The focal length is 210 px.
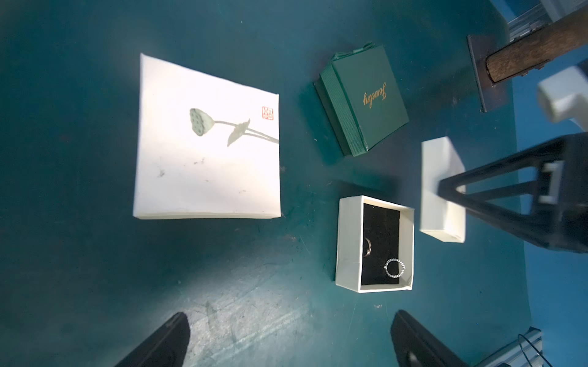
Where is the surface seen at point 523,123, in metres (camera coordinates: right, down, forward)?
(0.546, -0.157, 0.482)

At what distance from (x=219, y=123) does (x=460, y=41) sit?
494 mm

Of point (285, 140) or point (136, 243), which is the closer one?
point (136, 243)

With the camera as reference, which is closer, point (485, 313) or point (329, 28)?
point (329, 28)

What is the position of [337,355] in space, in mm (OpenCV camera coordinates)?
(48, 153, 208)

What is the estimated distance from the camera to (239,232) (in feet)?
0.556

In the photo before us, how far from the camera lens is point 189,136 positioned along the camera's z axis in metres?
0.124

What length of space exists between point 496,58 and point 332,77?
1.438 ft

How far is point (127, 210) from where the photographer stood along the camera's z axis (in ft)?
0.445

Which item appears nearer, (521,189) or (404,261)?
(521,189)

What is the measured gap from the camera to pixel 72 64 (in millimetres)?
128

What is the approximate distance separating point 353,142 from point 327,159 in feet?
0.100

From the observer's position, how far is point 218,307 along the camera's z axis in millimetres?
159

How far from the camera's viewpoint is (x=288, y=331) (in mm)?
185

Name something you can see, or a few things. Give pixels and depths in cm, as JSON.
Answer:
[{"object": "larger cream box", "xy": [207, 143], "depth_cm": 12.9}, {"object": "lift-off lid box", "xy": [348, 241], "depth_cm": 20.4}, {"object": "closed green jewelry box", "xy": [363, 101], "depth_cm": 20.0}]

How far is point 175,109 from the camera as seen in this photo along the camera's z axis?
0.121 meters

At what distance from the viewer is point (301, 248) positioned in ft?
0.644

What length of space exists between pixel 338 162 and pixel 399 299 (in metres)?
0.180
